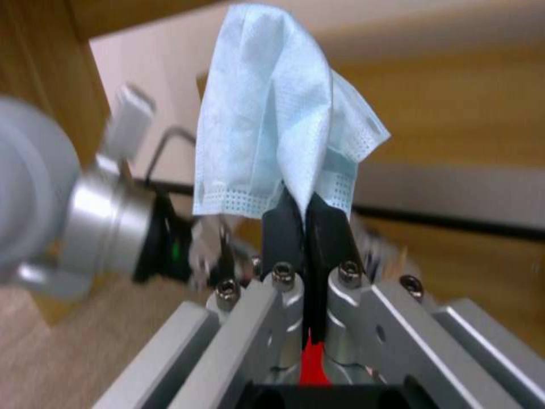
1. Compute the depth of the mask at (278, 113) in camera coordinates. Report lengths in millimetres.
About 137 mm.
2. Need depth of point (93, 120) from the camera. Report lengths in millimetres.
About 895 mm.
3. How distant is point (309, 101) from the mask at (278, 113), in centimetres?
About 1.6 cm.
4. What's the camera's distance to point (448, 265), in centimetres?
About 60.5 cm.
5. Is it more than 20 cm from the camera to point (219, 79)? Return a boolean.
False
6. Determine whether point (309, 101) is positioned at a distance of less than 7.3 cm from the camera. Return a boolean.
False
